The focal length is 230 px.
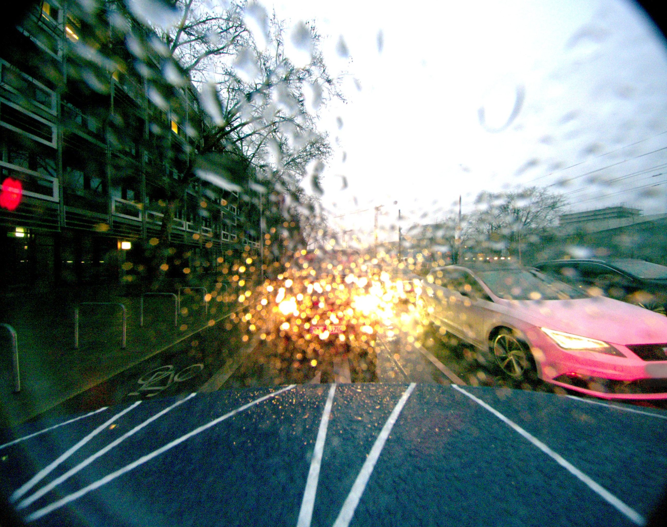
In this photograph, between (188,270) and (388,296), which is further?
(188,270)

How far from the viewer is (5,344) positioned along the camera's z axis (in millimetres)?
4842

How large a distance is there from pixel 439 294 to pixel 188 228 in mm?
23150

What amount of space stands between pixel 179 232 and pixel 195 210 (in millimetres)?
5383

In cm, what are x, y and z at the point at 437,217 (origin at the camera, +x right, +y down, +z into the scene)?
(1025, -486, 2330)

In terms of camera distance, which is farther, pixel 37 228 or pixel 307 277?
pixel 37 228

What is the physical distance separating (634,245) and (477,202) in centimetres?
3904

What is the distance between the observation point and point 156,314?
7.98 m

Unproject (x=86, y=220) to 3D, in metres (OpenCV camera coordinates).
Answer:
(-13.35, -2.47, 12.57)

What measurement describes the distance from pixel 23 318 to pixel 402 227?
121 feet

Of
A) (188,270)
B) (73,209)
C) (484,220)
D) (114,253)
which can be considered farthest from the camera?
(484,220)

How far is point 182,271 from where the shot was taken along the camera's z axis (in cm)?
2328

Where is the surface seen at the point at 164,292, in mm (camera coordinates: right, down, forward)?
(-8220, 1270, 11268)

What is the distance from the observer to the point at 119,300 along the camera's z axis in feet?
33.6

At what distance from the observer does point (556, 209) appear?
197 feet

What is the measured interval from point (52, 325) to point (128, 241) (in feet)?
47.2

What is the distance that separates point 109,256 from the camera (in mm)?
19560

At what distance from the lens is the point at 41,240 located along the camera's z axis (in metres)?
14.6

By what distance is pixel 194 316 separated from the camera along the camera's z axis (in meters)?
7.67

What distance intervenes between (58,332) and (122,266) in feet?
42.9

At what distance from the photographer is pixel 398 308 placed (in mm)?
9601

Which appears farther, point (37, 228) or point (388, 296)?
point (37, 228)

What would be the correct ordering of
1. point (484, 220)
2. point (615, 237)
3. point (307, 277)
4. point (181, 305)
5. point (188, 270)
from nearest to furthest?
point (307, 277) < point (181, 305) < point (188, 270) < point (615, 237) < point (484, 220)
